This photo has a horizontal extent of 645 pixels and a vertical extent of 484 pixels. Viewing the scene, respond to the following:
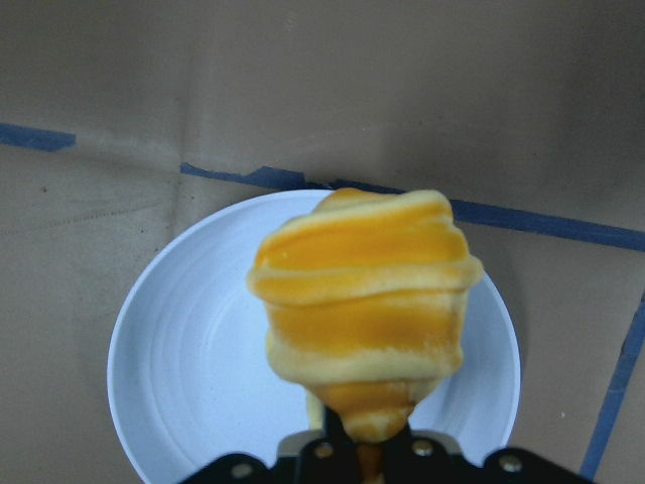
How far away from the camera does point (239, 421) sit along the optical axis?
257 millimetres

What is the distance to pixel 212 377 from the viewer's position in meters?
0.250

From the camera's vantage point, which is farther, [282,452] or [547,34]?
[547,34]

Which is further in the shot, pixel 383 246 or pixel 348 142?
pixel 348 142

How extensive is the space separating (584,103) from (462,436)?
0.586ft

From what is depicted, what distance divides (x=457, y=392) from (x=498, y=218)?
0.314ft

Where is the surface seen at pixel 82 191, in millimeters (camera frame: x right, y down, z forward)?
(-121, -23, 228)

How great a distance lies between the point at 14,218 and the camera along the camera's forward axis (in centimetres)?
23.1

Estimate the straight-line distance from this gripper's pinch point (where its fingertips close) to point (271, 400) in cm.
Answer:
10.7

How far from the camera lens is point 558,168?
0.227m

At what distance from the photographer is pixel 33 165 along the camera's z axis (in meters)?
0.225

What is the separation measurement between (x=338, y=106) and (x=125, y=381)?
0.169m

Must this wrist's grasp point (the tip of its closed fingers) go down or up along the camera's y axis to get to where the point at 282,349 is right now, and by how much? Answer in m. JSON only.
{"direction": "up", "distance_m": 0.028}

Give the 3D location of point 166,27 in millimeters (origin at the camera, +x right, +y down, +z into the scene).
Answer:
(-73, -96, 211)

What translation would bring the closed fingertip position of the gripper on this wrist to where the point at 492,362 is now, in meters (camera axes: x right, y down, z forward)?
(0.071, 0.002, 0.072)

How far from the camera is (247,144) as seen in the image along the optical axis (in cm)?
22.3

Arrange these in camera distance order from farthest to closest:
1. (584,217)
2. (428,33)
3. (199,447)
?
(199,447) > (584,217) > (428,33)

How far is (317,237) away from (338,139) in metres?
0.096

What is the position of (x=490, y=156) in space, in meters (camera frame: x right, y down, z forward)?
(0.078, -0.040, 0.226)

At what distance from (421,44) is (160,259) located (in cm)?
15.3

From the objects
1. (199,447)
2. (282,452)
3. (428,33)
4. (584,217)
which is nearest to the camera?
(282,452)

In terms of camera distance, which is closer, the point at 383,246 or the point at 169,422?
the point at 383,246

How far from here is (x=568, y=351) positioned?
0.250 meters

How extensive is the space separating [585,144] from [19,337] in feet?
1.000

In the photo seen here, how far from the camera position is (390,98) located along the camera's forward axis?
21.9cm

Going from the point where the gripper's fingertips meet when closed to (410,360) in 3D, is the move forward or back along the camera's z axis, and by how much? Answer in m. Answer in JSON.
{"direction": "back", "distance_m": 0.029}

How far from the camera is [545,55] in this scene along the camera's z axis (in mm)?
215
